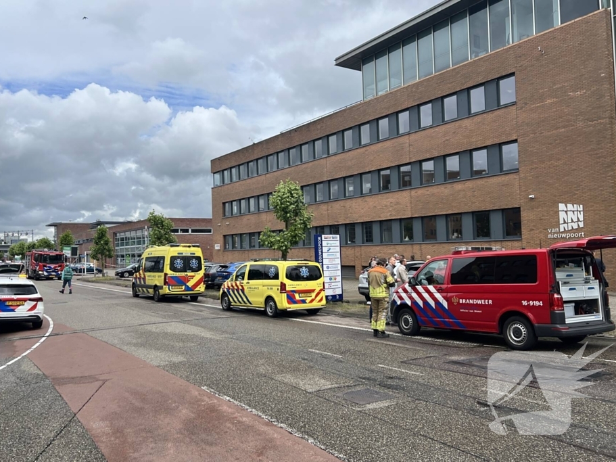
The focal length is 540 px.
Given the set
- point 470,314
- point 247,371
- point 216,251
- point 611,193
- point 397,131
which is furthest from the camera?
point 216,251

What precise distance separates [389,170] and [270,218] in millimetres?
14326

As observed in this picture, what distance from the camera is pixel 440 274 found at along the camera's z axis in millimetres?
11989

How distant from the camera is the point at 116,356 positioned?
10196mm

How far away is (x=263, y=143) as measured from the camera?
45397 millimetres

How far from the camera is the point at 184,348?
433 inches

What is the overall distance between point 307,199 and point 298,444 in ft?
115

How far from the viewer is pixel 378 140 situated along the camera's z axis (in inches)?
1311

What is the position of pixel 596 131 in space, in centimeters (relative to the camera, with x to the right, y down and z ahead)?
(1147, -396, 2187)

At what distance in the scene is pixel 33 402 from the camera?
703cm

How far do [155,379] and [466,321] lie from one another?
640 centimetres

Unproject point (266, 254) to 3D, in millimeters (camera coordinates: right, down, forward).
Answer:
(-3378, 1933, 44218)

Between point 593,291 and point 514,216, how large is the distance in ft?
51.4

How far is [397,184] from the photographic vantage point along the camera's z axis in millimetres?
31889

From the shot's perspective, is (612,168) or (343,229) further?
(343,229)

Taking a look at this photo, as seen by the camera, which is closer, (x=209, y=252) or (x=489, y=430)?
(x=489, y=430)

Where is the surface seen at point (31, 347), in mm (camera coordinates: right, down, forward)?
(-6118, 2573, 11860)

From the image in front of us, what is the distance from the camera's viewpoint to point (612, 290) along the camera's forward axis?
21.2 meters

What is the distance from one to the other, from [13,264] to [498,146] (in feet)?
113

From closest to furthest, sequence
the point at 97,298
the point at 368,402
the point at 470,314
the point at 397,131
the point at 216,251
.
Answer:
the point at 368,402 → the point at 470,314 → the point at 97,298 → the point at 397,131 → the point at 216,251

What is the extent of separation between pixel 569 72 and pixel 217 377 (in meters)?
21.1

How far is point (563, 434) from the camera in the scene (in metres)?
5.40

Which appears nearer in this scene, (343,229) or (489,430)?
(489,430)
